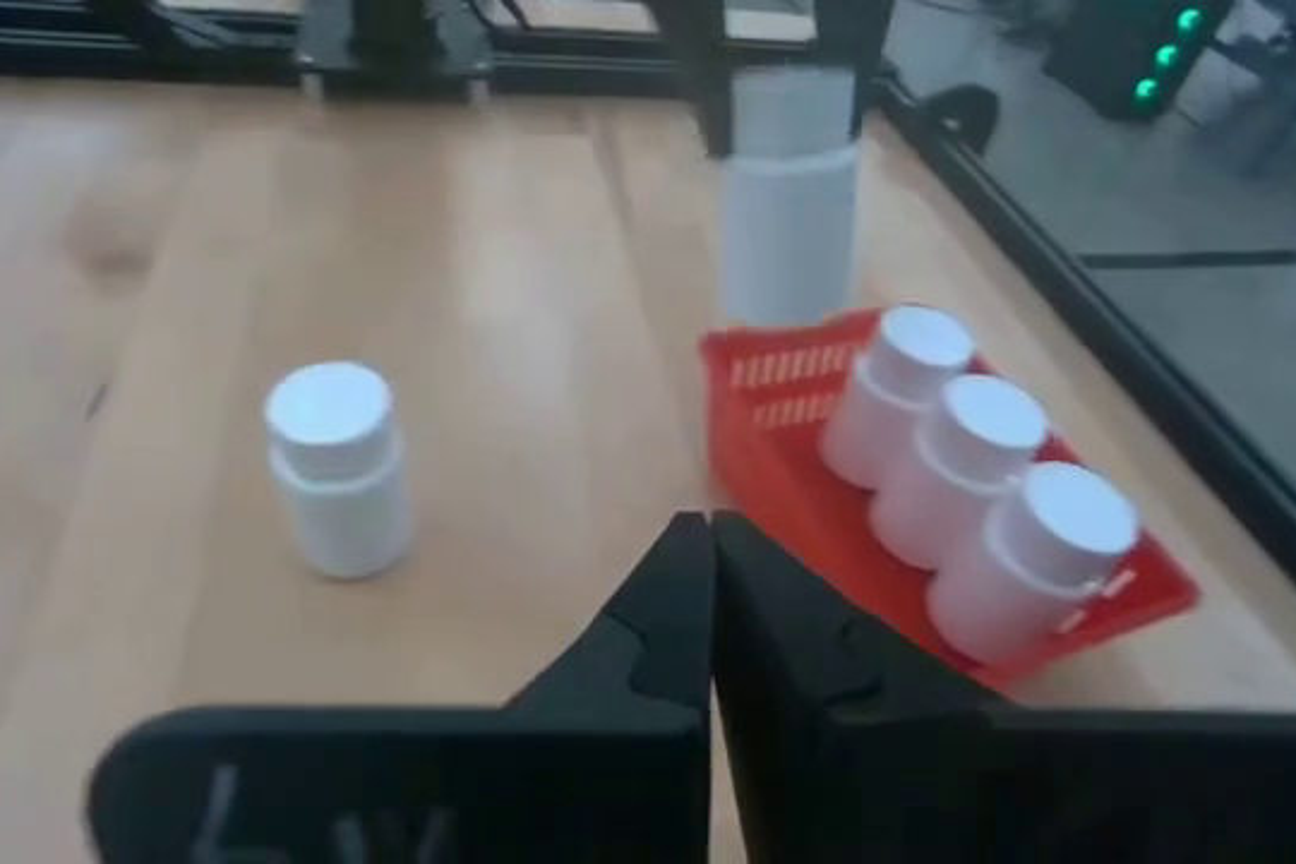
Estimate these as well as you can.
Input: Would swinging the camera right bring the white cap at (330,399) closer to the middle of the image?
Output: no
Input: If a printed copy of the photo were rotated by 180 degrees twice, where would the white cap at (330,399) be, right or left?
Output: left
